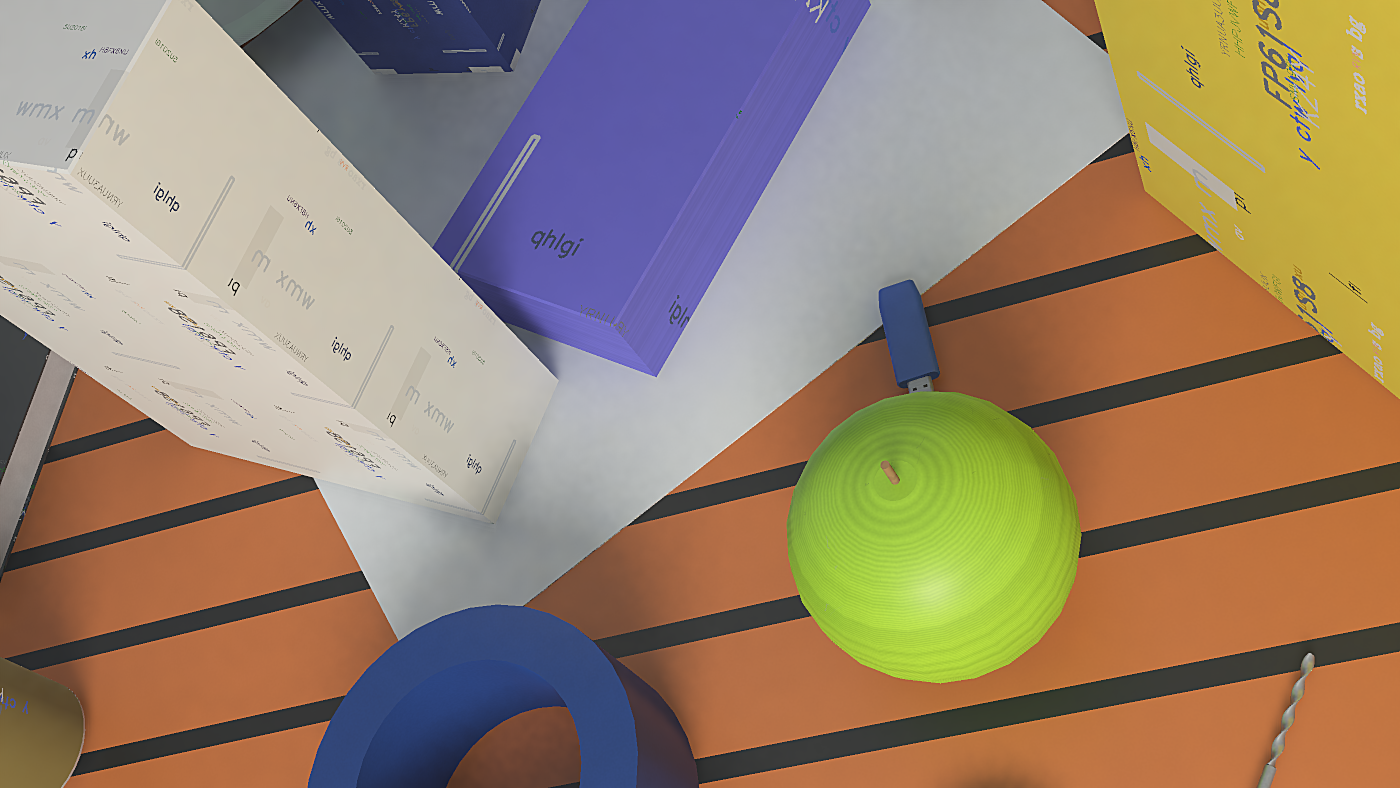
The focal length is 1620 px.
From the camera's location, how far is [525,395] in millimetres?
578

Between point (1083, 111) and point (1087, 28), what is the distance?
0.122ft

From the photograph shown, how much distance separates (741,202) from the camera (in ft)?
1.936

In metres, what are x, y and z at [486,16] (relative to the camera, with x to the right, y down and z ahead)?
(-0.087, -0.154, 0.660)

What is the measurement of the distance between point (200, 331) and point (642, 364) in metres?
0.157

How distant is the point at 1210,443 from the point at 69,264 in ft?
1.128

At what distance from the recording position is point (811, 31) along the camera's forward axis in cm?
59.4

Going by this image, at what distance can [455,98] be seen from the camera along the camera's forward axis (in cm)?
68.8

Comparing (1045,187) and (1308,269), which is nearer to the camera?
(1308,269)

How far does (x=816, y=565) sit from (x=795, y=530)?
0.014 m

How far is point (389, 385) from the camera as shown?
513 mm

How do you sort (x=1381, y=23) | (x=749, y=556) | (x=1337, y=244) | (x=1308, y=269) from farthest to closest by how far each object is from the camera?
(x=749, y=556) > (x=1308, y=269) > (x=1337, y=244) > (x=1381, y=23)

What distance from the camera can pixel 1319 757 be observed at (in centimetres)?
43.8

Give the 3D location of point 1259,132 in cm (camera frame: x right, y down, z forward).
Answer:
(14.8, -6.9, 42.6)

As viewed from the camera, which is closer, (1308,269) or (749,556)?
(1308,269)

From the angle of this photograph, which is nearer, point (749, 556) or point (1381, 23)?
point (1381, 23)

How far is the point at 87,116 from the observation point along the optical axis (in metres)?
0.404

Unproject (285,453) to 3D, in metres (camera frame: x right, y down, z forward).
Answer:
(-0.153, 0.022, 0.598)

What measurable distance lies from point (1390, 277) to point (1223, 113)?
62 millimetres

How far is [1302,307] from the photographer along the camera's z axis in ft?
1.606

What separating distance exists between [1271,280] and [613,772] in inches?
9.79

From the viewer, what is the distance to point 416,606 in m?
0.573

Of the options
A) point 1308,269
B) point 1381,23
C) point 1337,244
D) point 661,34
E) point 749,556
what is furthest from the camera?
point 661,34
